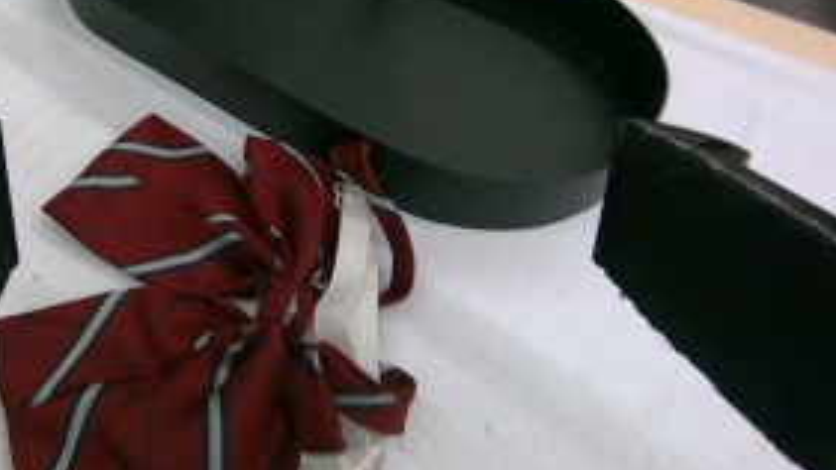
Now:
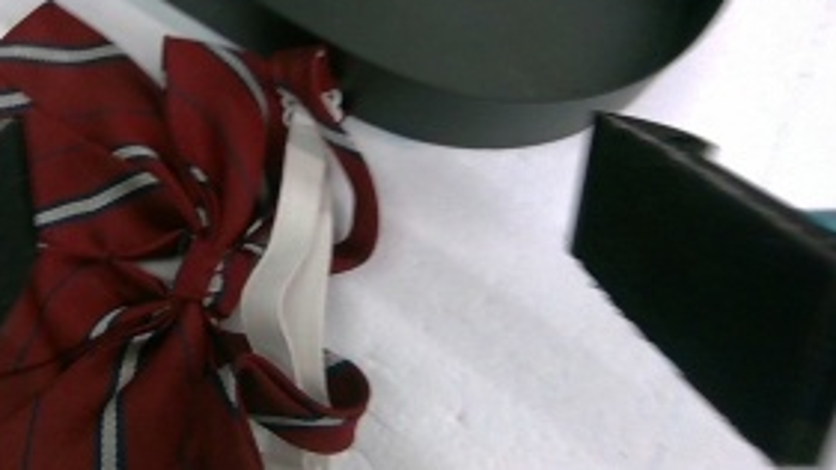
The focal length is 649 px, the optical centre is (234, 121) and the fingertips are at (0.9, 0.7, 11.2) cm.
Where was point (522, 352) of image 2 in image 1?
[532, 380]
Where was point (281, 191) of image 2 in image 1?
[338, 246]
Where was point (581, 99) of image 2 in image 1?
[558, 184]
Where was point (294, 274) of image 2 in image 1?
[354, 298]
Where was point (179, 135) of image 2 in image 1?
[259, 204]
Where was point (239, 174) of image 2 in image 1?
[306, 232]
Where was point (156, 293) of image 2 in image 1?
[243, 318]
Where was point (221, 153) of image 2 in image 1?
[291, 218]
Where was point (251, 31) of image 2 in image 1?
[304, 140]
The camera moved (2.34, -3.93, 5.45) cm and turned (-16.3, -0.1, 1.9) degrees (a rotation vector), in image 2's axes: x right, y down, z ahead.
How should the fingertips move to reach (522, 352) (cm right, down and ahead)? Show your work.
In image 1: (532, 380)
Lens distortion: small
Corrected for the turn = (532, 380) rotated by (16.3, 0.1, -1.9) degrees = (519, 174)
Parallax in y = 174 - 352 = -178 px
Pixels from centre = 174 - 121 = 53 px
Depth = (focal length * move down - pixels from centre * move ahead) / parallax = (649 * (-3.93) - 53 * 5.45) / (-178) = (-2550.57 - 288.85) / (-178) = -2839.42 / (-178) = 16.0 cm
Right of the camera = (x - centre x) * depth / focal length = (522 - 234) * 16.0 / 649 = 7.1 cm
Down from the camera = (y - centre y) * depth / focal length = (352 - 121) * 16.0 / 649 = 5.7 cm
Offset = (right, down, depth) - fingertips = (7.1, 5.7, 16.0) - (0.9, 0.7, 11.2) = (6.2, 5.0, 4.8) cm
Between the fingers? no
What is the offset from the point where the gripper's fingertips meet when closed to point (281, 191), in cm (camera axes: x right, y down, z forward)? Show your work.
In image 1: (338, 246)
Lens distortion: small
Corrected for the turn = (338, 246) rotated by (16.3, 0.1, -1.9) degrees = (339, 56)
Parallax in y = 56 - 191 = -135 px
Pixels from centre = 56 - 121 = -65 px
Depth = (focal length * move down - pixels from centre * move ahead) / parallax = (649 * (-3.93) - (-65) * 5.45) / (-135) = (-2550.57 - (-354.25)) / (-135) = -2196.32 / (-135) = 16.3 cm
Right of the camera = (x - centre x) * depth / focal length = (281 - 234) * 16.3 / 649 = 1.2 cm
Down from the camera = (y - centre y) * depth / focal length = (191 - 121) * 16.3 / 649 = 1.8 cm
Offset = (right, down, depth) - fingertips = (1.2, 1.8, 16.3) - (0.9, 0.7, 11.2) = (0.3, 1.1, 5.1) cm
Between the fingers? no
